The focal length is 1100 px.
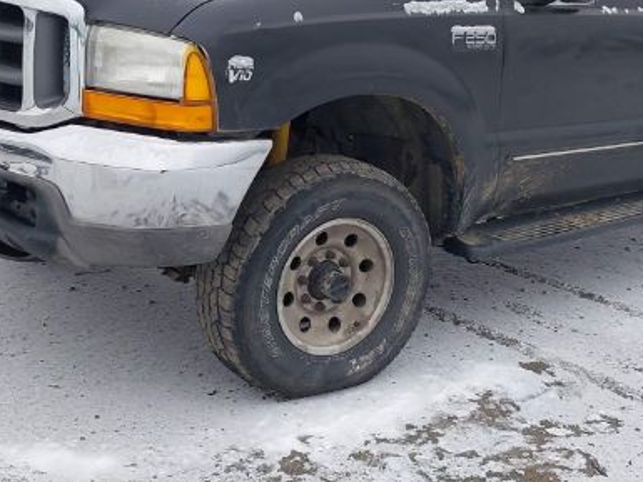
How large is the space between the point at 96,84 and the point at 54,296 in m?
1.55

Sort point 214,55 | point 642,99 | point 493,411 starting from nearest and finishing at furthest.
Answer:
1. point 214,55
2. point 493,411
3. point 642,99

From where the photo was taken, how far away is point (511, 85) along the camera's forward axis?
3.94m

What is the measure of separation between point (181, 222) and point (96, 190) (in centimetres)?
25

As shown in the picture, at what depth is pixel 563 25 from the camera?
4049mm

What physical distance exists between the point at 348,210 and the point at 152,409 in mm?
890

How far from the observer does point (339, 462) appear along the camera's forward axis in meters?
3.33

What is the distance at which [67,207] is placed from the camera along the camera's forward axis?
3204 mm

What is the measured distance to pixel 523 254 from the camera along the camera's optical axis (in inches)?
219

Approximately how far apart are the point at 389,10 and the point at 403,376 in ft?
4.28

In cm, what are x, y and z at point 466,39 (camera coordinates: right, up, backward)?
(50, 70, -375)

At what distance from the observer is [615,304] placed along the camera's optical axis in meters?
4.86

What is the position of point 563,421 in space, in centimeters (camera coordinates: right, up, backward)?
(81, -60, -367)

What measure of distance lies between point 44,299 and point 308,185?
1538mm

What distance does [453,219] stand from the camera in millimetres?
4031

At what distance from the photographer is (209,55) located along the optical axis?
3129 mm

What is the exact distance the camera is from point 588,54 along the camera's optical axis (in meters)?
4.18

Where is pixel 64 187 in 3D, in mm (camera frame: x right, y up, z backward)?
(-722, 154, -3189)

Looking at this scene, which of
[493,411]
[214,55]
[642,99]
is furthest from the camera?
[642,99]

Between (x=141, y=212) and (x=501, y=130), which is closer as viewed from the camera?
(x=141, y=212)

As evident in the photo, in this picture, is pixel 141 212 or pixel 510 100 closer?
pixel 141 212

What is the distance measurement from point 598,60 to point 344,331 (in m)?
1.49
